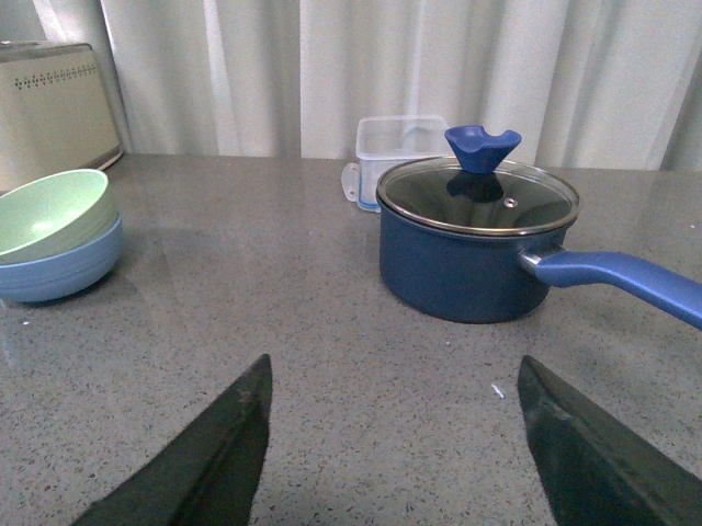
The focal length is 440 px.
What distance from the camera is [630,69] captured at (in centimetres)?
63.3

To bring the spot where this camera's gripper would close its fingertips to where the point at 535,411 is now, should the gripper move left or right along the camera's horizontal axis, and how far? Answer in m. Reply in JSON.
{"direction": "right", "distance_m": 0.031}

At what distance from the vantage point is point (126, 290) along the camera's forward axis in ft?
1.321

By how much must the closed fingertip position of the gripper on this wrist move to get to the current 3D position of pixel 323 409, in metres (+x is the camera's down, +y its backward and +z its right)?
(0.070, -0.184, -0.026)

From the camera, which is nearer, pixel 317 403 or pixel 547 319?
pixel 317 403

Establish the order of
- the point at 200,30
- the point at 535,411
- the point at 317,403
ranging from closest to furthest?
the point at 535,411, the point at 317,403, the point at 200,30

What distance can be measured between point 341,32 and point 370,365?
1.751ft

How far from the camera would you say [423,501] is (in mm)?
231

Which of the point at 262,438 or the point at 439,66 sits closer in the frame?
the point at 262,438

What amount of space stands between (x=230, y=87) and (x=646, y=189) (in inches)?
25.83

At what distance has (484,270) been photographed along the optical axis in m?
0.323

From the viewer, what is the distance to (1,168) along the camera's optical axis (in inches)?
21.72

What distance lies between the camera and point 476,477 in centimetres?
24.3

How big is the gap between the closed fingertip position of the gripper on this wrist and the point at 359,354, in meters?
0.233

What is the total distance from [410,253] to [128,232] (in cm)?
34.9

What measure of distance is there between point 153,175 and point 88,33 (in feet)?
0.793

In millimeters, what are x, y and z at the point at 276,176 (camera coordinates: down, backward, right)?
(-141, -676, -115)

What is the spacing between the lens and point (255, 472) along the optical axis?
88 mm

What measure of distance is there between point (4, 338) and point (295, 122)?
1.773 ft

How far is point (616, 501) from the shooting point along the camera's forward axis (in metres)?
0.069

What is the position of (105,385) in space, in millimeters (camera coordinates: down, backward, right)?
(82, -303, -172)

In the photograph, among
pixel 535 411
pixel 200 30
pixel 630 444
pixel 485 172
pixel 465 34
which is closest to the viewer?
pixel 630 444

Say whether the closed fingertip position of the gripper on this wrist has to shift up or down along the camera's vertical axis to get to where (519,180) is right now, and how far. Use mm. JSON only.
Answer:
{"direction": "up", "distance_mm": 100}

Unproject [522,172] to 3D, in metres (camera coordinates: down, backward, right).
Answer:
(-0.087, -0.397, 0.156)

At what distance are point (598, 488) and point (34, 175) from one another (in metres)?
0.704

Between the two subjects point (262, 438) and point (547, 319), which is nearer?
point (262, 438)

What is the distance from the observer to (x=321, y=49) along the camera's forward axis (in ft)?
2.165
